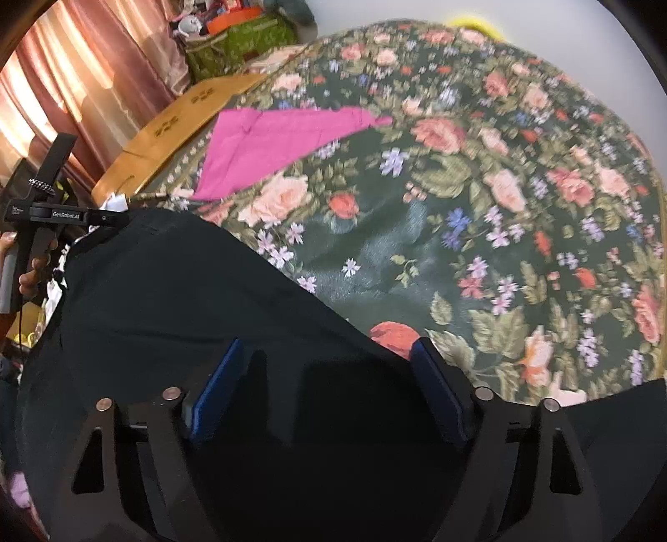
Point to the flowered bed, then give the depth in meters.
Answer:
(479, 233), 0.143 meters

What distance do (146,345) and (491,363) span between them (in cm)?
20.7

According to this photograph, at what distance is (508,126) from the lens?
0.212 meters

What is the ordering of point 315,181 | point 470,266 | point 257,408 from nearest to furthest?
point 257,408
point 470,266
point 315,181

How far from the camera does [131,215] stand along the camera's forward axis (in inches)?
9.90

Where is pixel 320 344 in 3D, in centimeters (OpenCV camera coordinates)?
(-0.3, 3.5, 13.1)

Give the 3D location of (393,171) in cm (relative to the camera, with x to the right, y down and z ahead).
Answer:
(4.6, -7.1, 16.0)

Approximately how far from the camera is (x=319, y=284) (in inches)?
6.08

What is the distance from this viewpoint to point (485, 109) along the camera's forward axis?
0.827ft

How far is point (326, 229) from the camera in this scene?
15.7cm

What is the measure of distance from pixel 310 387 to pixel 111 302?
165mm

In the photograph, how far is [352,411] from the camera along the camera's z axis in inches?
4.30

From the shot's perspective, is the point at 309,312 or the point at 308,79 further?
the point at 308,79

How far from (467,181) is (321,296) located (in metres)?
0.128

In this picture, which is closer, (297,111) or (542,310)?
(542,310)

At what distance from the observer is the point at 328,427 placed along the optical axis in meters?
0.104

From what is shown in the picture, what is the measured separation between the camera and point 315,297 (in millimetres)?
144

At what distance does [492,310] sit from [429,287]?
4.3cm
